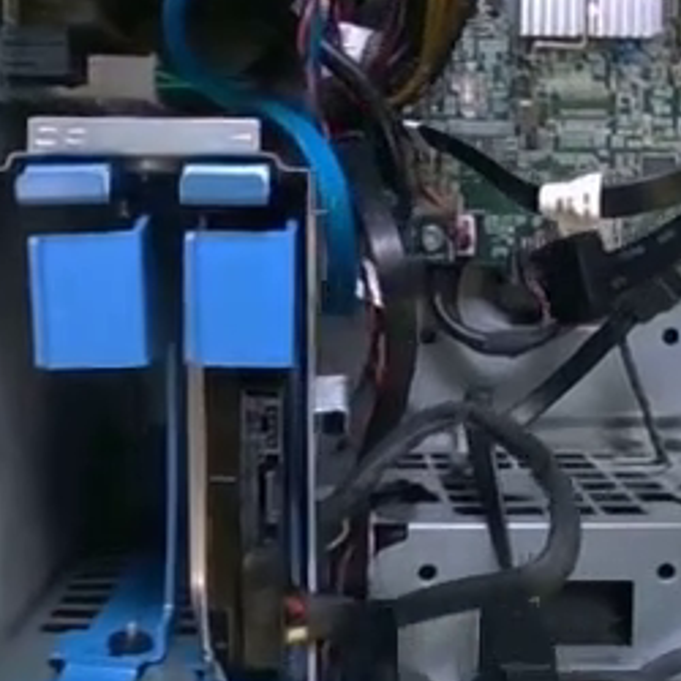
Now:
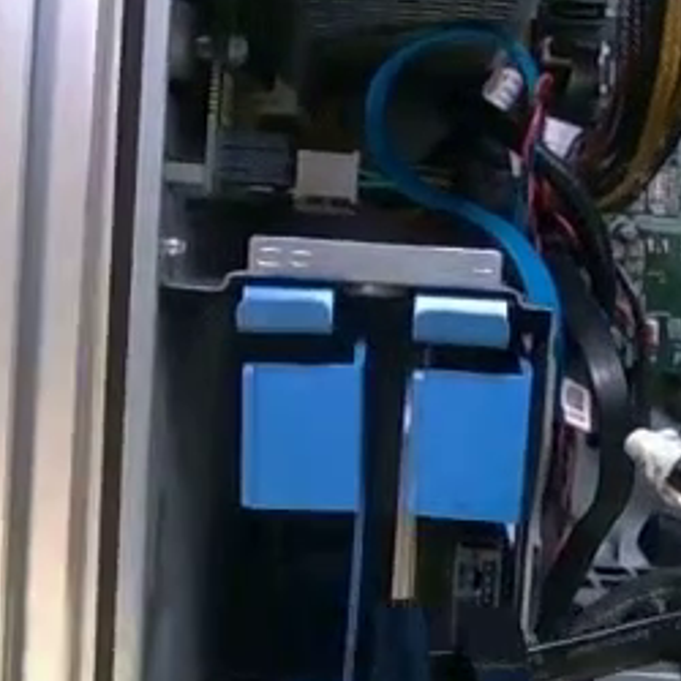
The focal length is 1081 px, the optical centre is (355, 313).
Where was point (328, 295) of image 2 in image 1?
[104, 169]
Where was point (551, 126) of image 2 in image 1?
[349, 31]
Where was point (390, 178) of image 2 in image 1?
[188, 80]
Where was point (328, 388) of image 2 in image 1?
[110, 254]
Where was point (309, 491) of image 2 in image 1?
[100, 350]
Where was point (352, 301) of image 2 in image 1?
[134, 177]
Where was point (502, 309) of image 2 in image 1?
[263, 171]
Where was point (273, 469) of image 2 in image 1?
[64, 332]
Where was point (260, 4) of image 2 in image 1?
out of view
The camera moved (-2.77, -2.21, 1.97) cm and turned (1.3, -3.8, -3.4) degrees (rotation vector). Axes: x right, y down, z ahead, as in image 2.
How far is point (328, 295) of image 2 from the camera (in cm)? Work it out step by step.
In image 1: (104, 169)
Lens distortion: small
With the camera's turn undone = (104, 169) rotated by (-1.3, 3.8, 3.4) degrees = (187, 183)
Parallax in x = 187 - 328 = -141 px
Pixels from centre = 187 - 355 = -168 px
Depth = (focal length * move right - pixels from centre * move ahead) / parallax = (1081 * (-2.77) - (-168) * 1.97) / (-141) = (-2994.37 - (-330.96)) / (-141) = -2663.41 / (-141) = 18.9 cm
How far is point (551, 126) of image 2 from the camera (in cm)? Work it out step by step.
In image 1: (349, 31)
Lens distortion: small
With the camera's turn undone = (349, 31) rotated by (-1.3, 3.8, 3.4) degrees = (437, 59)
Parallax in x = 437 - 551 = -114 px
Pixels from centre = 437 - 355 = 82 px
Depth = (focal length * move right - pixels from centre * move ahead) / parallax = (1081 * (-2.77) - 82 * 1.97) / (-114) = (-2994.37 - 161.54) / (-114) = -3155.91 / (-114) = 27.7 cm
